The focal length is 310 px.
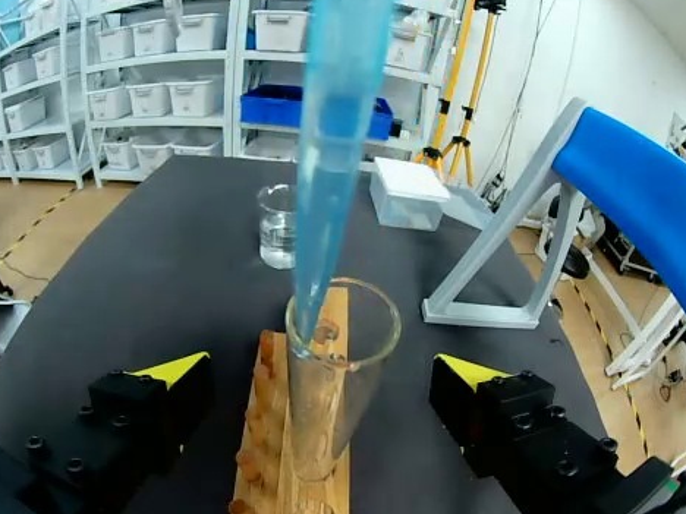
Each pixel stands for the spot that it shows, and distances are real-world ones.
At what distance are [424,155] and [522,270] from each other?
132.9 centimetres

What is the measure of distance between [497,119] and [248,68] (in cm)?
182.8

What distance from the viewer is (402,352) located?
299 millimetres

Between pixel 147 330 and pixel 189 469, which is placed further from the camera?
pixel 147 330

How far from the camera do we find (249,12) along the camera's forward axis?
123.9 centimetres

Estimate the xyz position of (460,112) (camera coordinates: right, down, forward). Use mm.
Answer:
(883, -1057, 1986)

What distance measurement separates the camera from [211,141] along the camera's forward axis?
1.849m

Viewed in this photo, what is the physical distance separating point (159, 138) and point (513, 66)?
2662mm

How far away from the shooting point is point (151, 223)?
393 millimetres

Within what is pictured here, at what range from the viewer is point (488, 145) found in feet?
7.076

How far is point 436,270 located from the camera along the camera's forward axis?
411mm

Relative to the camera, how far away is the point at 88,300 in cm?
26.4

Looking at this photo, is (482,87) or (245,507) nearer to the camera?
(245,507)

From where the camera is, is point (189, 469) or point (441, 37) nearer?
point (189, 469)

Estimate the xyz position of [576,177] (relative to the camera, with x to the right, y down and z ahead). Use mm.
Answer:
(181, -59, 182)

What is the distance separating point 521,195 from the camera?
24.0 cm

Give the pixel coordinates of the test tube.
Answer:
[323,425]

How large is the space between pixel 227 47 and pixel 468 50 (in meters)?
1.586
